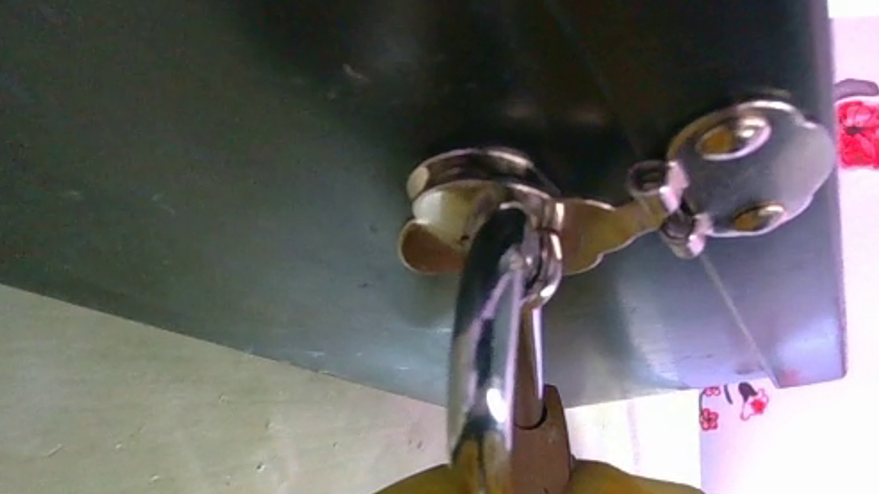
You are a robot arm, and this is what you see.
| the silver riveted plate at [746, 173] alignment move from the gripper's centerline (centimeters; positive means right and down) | 2.1, -4.7 |
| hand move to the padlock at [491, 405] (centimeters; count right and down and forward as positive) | -0.2, -3.1, -2.2 |
